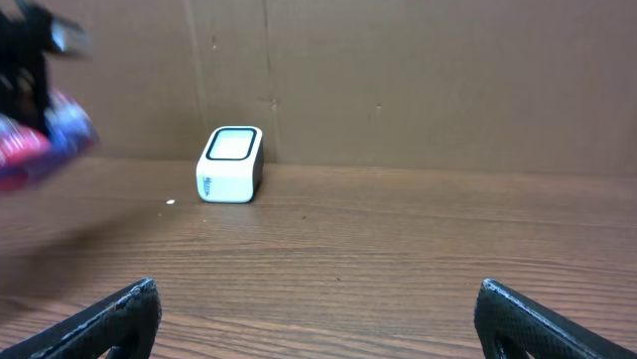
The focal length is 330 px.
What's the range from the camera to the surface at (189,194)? I'd say 54.4 cm.
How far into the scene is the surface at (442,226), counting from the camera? 44.8 cm, roughly.
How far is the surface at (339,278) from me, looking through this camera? About 36.1 cm from the camera.
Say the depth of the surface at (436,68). 54.6 cm from the camera.
